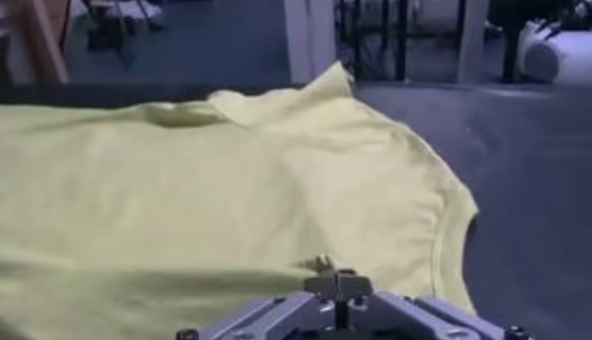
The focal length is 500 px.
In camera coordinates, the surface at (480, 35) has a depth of 1395 mm.
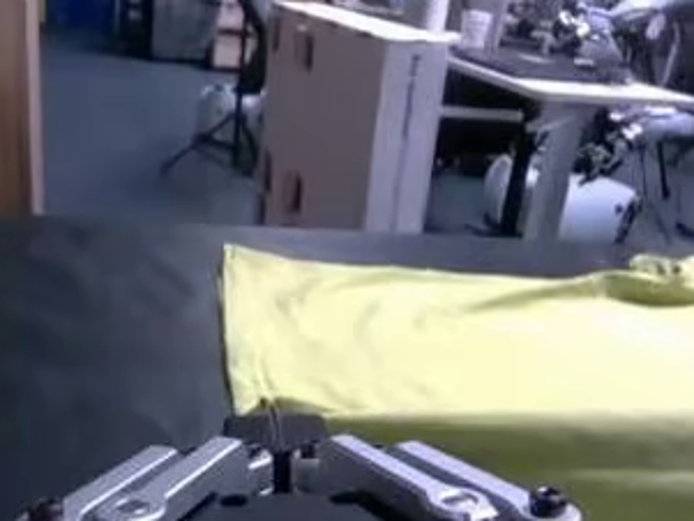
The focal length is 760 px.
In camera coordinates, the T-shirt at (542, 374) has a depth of 455 mm.
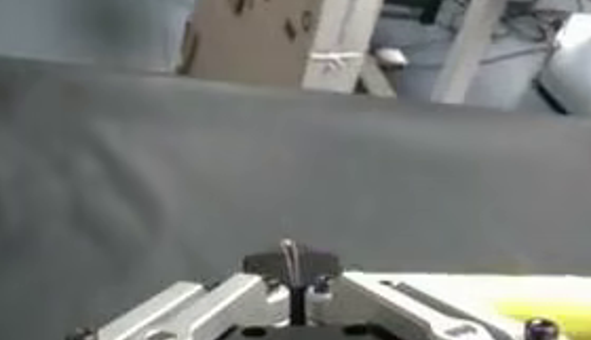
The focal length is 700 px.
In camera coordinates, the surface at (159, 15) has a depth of 2086 mm.
